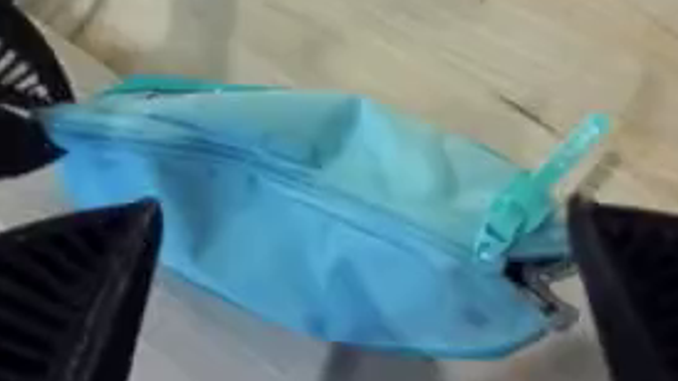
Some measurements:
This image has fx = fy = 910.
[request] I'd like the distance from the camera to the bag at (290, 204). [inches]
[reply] 13.8 inches
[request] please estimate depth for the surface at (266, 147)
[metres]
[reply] 0.346 metres
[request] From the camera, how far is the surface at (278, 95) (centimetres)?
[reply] 35.3 centimetres
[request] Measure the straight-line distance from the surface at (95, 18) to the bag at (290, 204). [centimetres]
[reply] 17.4 centimetres
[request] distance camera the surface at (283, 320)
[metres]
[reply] 0.373 metres
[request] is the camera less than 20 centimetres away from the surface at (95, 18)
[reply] no
